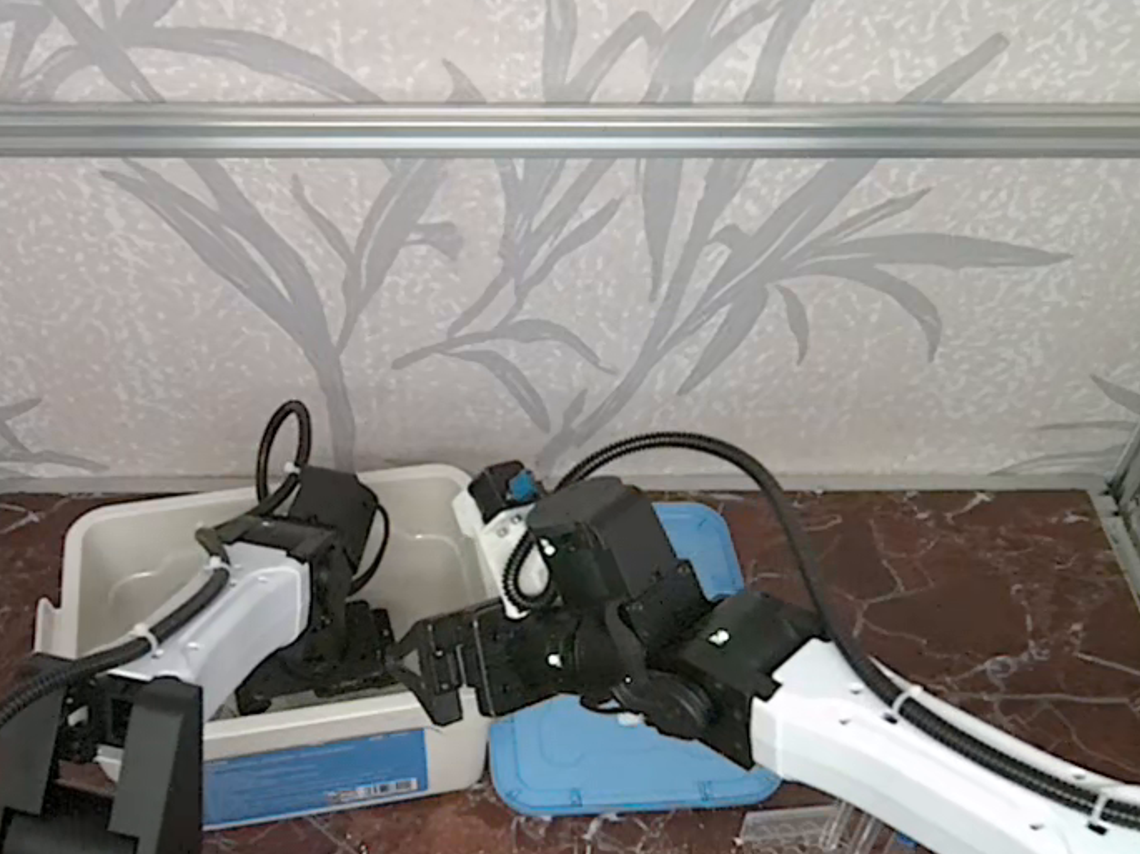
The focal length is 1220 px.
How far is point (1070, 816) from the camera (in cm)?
50.4
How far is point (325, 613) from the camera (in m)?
0.838
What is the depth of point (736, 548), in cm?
117.0
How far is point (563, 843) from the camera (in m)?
0.985
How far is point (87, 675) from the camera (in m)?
0.614
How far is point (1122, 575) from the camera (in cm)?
117.9
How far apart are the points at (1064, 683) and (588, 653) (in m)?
0.608
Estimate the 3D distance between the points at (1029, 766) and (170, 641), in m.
0.420
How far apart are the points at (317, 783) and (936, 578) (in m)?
0.628
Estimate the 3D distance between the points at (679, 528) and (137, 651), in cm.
68.9
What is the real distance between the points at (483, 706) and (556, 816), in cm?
29.9
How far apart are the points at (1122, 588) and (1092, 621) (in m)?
0.055
